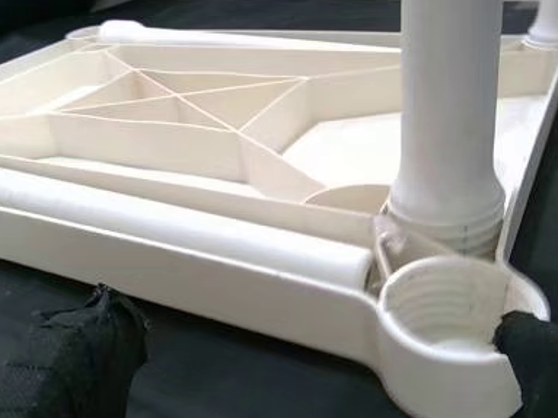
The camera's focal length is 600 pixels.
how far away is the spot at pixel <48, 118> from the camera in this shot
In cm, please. Approx. 42.6 centimeters.
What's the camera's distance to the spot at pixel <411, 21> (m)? Approx. 0.207 meters.
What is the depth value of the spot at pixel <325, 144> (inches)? Approx. 15.4 inches.
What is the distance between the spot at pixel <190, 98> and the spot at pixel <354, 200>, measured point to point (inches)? Approx. 7.5 inches.
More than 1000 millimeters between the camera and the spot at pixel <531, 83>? Nope.
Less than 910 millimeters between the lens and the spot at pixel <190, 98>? Yep.
